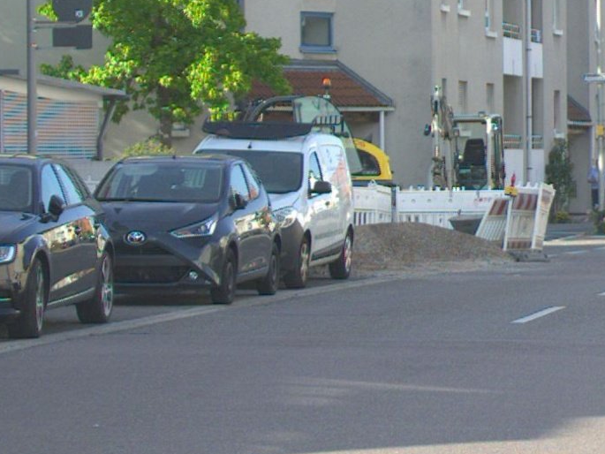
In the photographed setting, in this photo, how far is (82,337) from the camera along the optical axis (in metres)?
23.5

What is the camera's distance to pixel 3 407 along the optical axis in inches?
673

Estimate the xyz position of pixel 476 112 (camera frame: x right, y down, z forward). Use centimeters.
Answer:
(353, -230, 6133)

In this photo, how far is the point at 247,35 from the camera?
2263 inches

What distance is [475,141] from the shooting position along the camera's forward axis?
2423 inches

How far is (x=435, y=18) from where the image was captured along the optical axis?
66.1m

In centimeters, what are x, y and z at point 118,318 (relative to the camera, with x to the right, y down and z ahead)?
(-155, 77, 2570)

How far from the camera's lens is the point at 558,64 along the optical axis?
7664cm

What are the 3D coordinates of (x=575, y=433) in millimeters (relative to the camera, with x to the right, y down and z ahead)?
(1396, 1047, 15458)

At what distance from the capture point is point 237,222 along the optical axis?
29303mm

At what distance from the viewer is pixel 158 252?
95.2ft

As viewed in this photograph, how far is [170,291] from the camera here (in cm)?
2905
